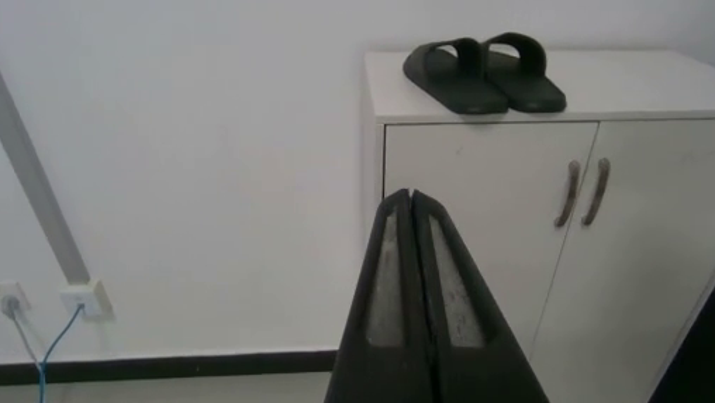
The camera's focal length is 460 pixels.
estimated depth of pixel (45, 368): 989 millimeters
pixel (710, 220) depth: 565 millimeters
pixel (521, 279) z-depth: 604 millimeters
